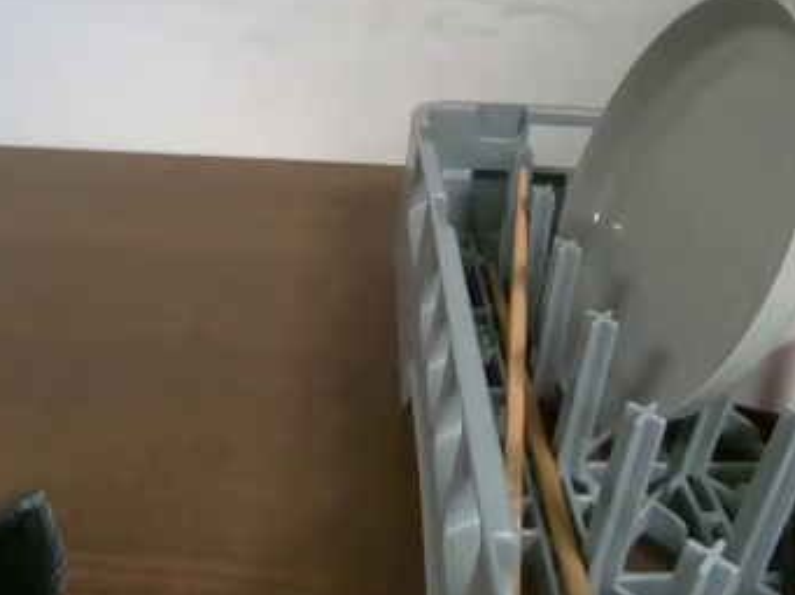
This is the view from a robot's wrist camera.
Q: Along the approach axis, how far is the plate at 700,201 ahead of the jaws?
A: About 9.1 inches.
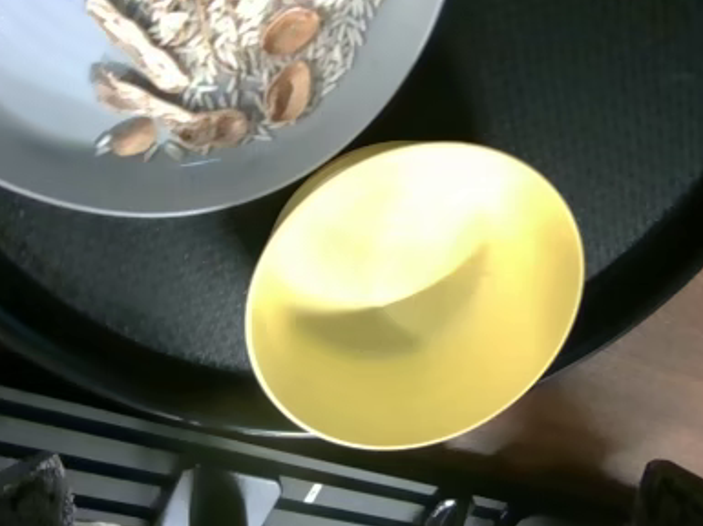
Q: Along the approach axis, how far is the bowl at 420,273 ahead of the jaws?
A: About 6.2 inches.
